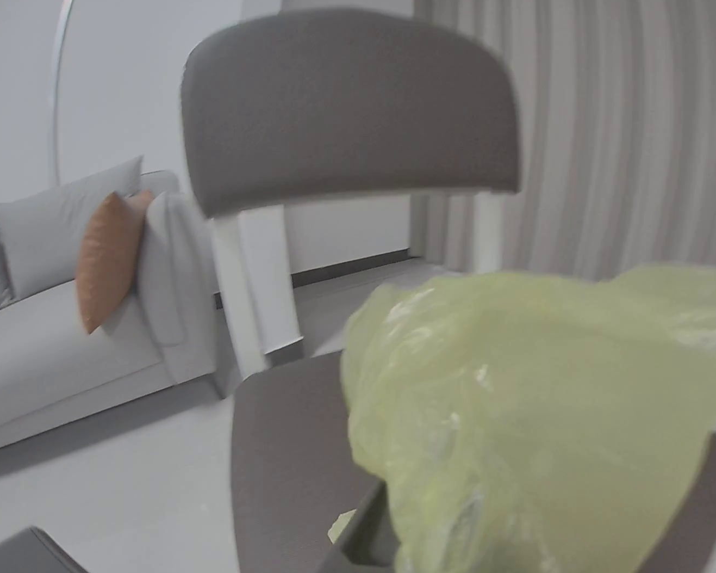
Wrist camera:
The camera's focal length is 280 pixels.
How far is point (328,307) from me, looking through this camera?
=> 1447 millimetres
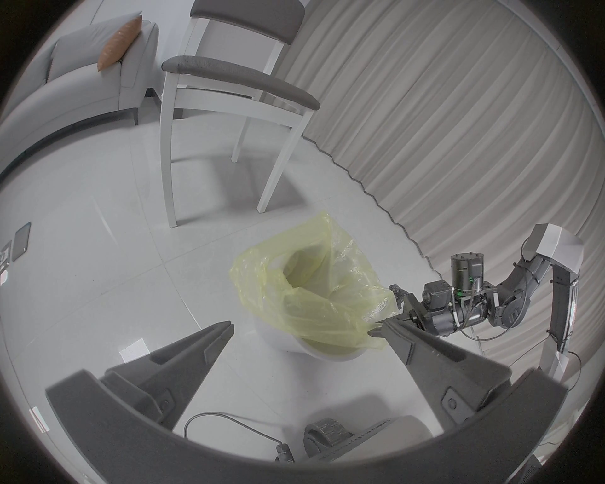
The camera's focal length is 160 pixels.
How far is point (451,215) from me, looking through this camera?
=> 1002 millimetres
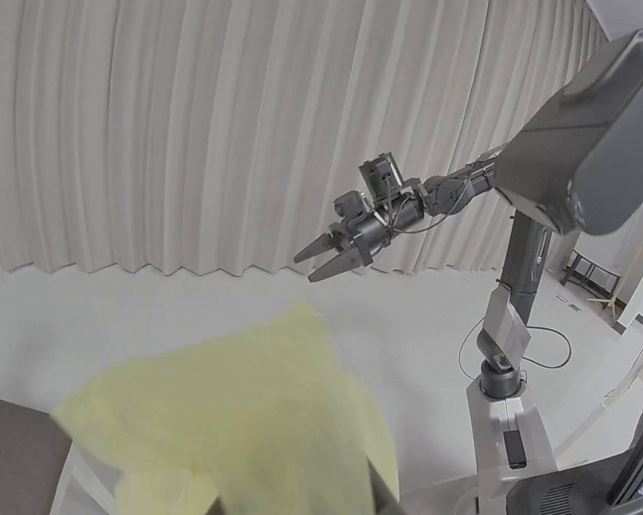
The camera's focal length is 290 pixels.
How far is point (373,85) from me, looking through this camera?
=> 1281 millimetres
